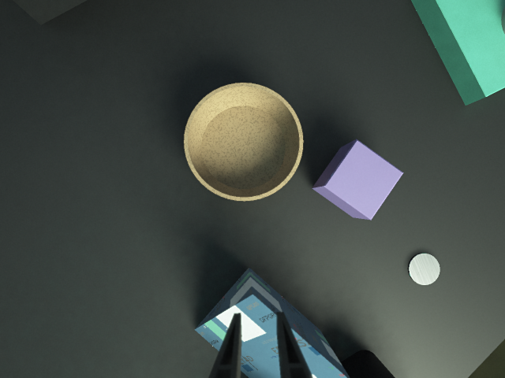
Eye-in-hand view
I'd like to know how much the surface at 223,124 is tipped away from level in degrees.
0°
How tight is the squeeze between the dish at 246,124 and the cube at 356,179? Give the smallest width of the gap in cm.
1.9 cm
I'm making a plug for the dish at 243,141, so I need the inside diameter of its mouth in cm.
7.1 cm
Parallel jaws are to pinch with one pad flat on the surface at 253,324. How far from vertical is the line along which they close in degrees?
52°
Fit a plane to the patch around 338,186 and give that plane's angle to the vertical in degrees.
90°
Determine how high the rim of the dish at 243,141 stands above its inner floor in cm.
2.3 cm
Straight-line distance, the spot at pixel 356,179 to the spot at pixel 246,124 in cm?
8.5 cm
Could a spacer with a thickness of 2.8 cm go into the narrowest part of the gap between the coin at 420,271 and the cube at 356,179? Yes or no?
yes
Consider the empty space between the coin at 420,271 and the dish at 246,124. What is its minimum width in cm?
11.0 cm
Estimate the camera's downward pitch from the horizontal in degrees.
87°
